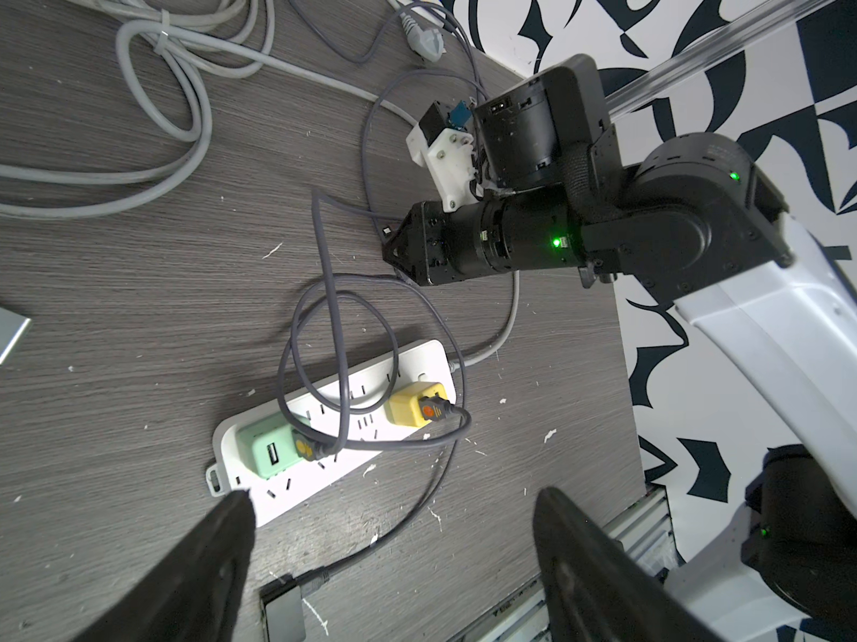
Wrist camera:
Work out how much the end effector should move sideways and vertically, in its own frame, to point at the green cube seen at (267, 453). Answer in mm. 76 mm left, then 91 mm down
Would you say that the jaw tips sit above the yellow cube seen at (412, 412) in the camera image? no
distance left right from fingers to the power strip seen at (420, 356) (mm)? 34 mm right
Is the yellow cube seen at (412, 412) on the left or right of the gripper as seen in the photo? right
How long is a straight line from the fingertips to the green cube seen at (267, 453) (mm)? 156 mm
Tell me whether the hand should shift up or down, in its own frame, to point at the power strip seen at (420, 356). down
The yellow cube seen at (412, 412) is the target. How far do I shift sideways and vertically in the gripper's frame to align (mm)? 21 mm right, then 119 mm down
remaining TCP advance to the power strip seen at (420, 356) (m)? 0.244 m
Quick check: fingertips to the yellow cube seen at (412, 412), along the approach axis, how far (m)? 0.168 m
